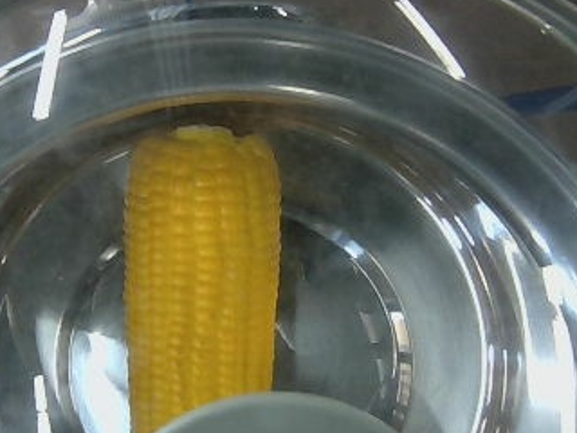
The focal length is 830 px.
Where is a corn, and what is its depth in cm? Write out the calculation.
Position in the image: (202, 201)
Opposite edges: (127, 285), (276, 285)
Size in the image = 276 − 127 = 149 px
Real size ≈ 4.8 cm
Depth = focal length × real size / size in the image = 830 × 4.8 / 149 = 26.7 cm
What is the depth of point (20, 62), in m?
0.206
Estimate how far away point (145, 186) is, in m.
0.261
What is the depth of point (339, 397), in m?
0.326
